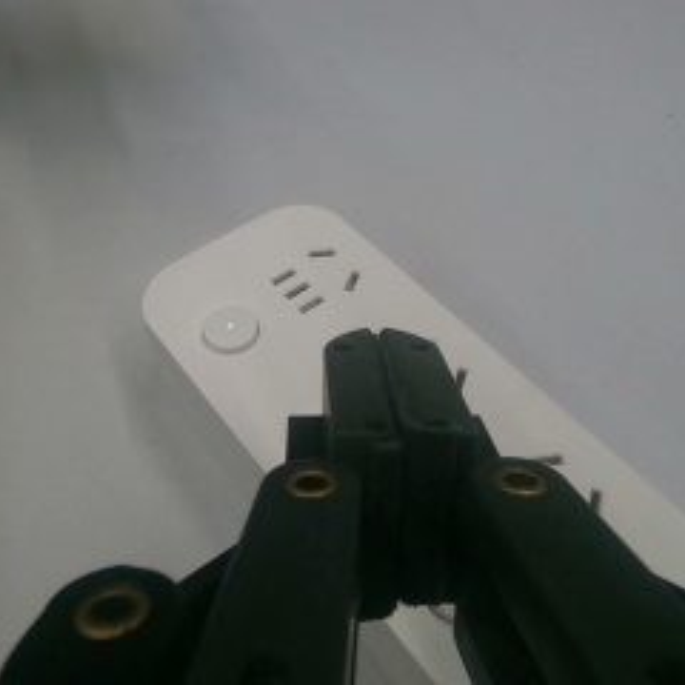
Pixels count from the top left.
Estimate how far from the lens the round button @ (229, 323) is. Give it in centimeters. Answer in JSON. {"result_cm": 16.9}
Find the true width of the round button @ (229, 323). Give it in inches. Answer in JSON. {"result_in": 0.6}
